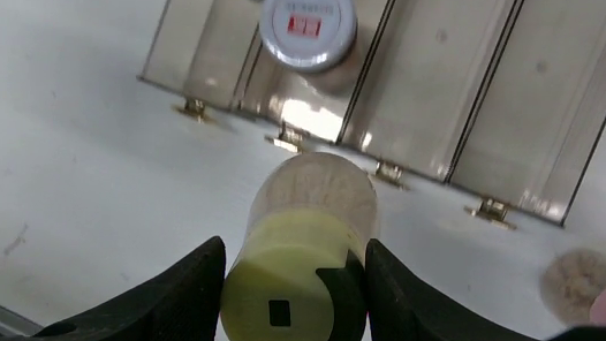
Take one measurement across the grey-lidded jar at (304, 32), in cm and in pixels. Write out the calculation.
Real size ≈ 6.1 cm
Endpoints: (261, 38), (357, 26)
Size in pixels = sqrt((357 - 261)^2 + (38 - 26)^2) = 97 px
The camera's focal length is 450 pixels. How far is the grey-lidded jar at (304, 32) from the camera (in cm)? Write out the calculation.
Depth = focal length * real size / size in pixels = 450 * 6.1 / 97 = 28.3 cm
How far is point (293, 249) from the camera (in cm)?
13.9
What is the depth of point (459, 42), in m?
0.358
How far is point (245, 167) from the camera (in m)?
0.397
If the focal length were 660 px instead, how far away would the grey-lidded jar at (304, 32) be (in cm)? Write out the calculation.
Depth = focal length * real size / size in pixels = 660 * 6.1 / 97 = 41.5 cm
